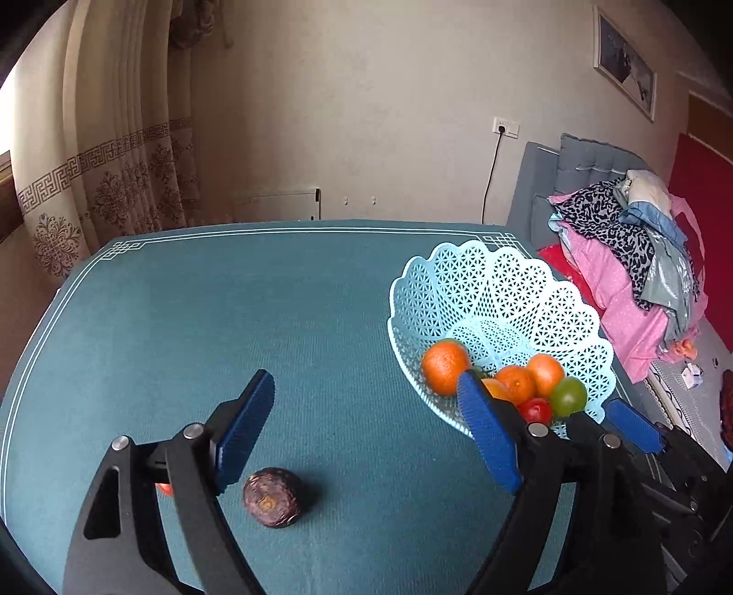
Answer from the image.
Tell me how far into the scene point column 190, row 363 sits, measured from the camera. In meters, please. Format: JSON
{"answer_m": 0.214}

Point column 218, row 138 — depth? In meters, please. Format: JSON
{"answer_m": 1.012}

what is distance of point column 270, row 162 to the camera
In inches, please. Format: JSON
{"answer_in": 45.4}

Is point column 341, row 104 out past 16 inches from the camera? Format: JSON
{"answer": true}

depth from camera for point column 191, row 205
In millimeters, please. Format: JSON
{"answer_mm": 1100}

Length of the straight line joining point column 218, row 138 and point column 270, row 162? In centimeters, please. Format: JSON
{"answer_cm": 28.7}

